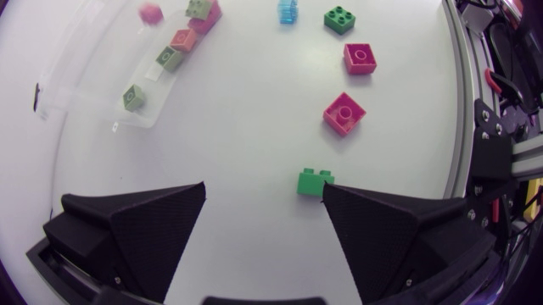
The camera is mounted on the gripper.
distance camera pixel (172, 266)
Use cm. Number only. 6.4
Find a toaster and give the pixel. Not in this picture.
